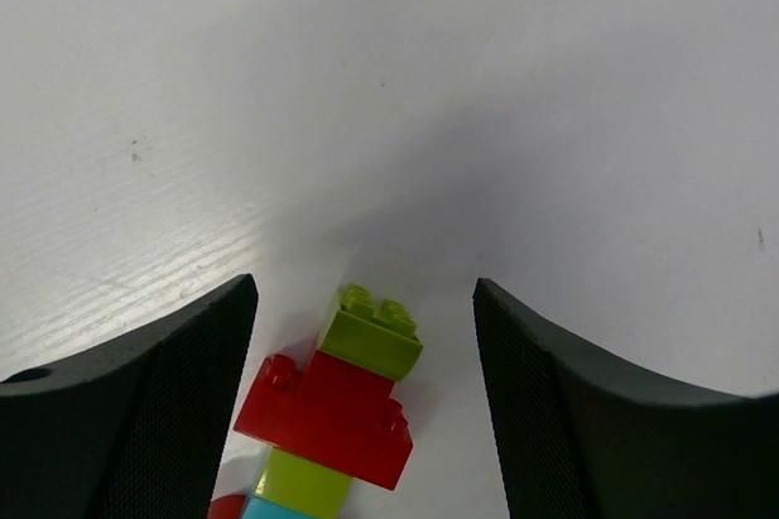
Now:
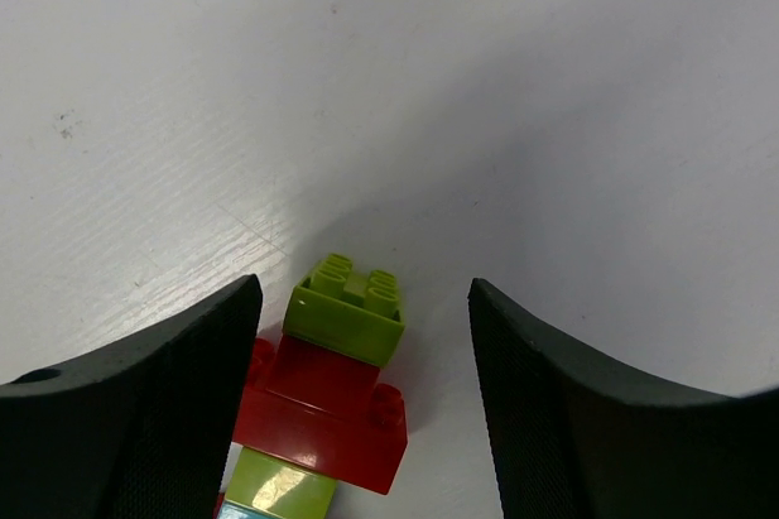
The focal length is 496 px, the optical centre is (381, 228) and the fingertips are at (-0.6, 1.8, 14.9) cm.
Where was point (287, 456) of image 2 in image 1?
[311, 456]
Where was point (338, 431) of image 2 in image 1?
[356, 435]
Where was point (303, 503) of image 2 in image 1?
[321, 499]
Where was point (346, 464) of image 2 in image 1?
[361, 463]
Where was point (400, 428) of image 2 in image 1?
[407, 434]
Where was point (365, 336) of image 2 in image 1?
[388, 353]
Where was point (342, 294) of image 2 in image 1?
[371, 318]
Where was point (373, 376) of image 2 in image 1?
[388, 388]
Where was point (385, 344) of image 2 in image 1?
[404, 360]
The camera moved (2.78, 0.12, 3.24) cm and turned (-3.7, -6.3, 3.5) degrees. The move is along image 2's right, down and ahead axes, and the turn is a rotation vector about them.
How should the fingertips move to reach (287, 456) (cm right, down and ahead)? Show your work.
Match in image 1: (311, 456)
Lens distortion: small
Corrected for the turn = (311, 456) rotated by (3.7, 6.3, -3.5) degrees = (380, 419)
Parallax in x = 380 - 287 = 93 px
Pixels from centre = 380 - 381 = -1 px
Depth = (focal length * move right - pixels from centre * move ahead) / parallax = (496 * 2.78 - (-1) * 3.24) / 93 = (1378.88 - (-3.24)) / 93 = 1382.12 / 93 = 14.9 cm
Right of the camera = (x - centre x) * depth / focal length = (287 - 381) * 14.9 / 496 = -2.8 cm
Down from the camera = (y - centre y) * depth / focal length = (456 - 228) * 14.9 / 496 = 6.8 cm
Offset = (right, down, depth) - fingertips = (-2.8, 6.8, 14.9) - (-0.6, 1.8, 14.9) = (-2.2, 5.0, 0.0) cm
Between the fingers? no
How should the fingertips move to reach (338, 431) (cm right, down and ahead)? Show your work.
Match in image 1: (356, 435)
Lens distortion: small
Corrected for the turn = (356, 435) rotated by (3.7, 6.3, -3.5) degrees = (422, 398)
Parallax in x = 422 - 338 = 84 px
Pixels from centre = 422 - 381 = 41 px
Depth = (focal length * move right - pixels from centre * move ahead) / parallax = (496 * 2.78 - 41 * 3.24) / 84 = (1378.88 - 132.84) / 84 = 1246.04 / 84 = 14.8 cm
Right of the camera = (x - centre x) * depth / focal length = (338 - 381) * 14.8 / 496 = -1.3 cm
Down from the camera = (y - centre y) * depth / focal length = (431 - 228) * 14.8 / 496 = 6.1 cm
Offset = (right, down, depth) - fingertips = (-1.3, 6.1, 14.8) - (-0.6, 1.8, 14.9) = (-0.7, 4.3, -0.1) cm
Between the fingers? no
